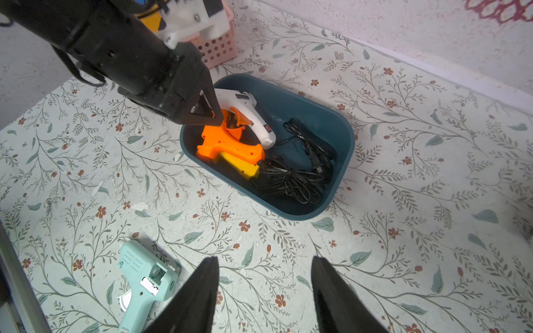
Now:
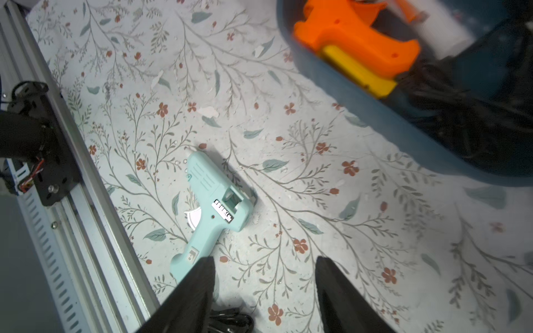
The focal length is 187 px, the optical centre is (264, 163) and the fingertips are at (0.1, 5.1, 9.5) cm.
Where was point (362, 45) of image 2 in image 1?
[234, 151]
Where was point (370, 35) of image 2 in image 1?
[237, 145]
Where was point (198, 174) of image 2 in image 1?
[128, 260]
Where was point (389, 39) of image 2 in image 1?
[247, 145]
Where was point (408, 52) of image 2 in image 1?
[258, 150]
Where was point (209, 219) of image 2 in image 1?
[138, 297]
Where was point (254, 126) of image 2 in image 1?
[176, 210]
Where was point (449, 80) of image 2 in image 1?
[282, 163]
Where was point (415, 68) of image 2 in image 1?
[265, 157]
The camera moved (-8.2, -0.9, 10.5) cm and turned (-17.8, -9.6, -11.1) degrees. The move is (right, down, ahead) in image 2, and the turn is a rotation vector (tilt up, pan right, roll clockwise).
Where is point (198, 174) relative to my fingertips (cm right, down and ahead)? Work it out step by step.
Same point in image 1: (128, 260)
Lens distortion: small
With the camera's turn undone = (128, 260) rotated by (17.8, 9.6, 11.1) degrees = (171, 170)
Disparity in x = 171 - 198 = -27 px
Pixels from centre = 171 - 264 = -93 px
Depth = (focal length × move right - pixels from centre × move ahead) / disparity = (187 × (-8.2) - (-93) × 10.5) / (-27) = (-1533.4 - (-976.5)) / (-27) = -556.9 / (-27) = 20.6 cm
Right of the camera = (x - centre x) × depth / focal length = (198 - 264) × 20.6 / 187 = -7.3 cm
Down from the camera = (y - centre y) × depth / focal length = (174 - 163) × 20.6 / 187 = 1.2 cm
From the fingertips = (right, down, depth) - fingertips = (-7.3, 1.2, 20.6) - (0.1, 5.1, 9.5) = (-7.4, -3.9, 11.1) cm
Between the fingers? no
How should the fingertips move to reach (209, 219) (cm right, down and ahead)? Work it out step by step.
Same point in image 1: (138, 297)
Lens distortion: small
With the camera's turn undone = (138, 297) rotated by (17.8, 9.6, 11.1) degrees = (178, 198)
Disparity in x = 178 - 209 = -31 px
Pixels from centre = 178 - 264 = -86 px
Depth = (focal length × move right - pixels from centre × move ahead) / disparity = (187 × (-8.2) - (-86) × 10.5) / (-31) = (-1533.4 - (-903)) / (-31) = -630.4 / (-31) = 20.3 cm
Right of the camera ≈ -6.0 cm
Down from the camera ≈ 5.7 cm
From the fingertips = (right, down, depth) - fingertips = (-6.0, 5.7, 20.3) - (0.1, 5.1, 9.5) = (-6.1, 0.6, 10.8) cm
Between the fingers? no
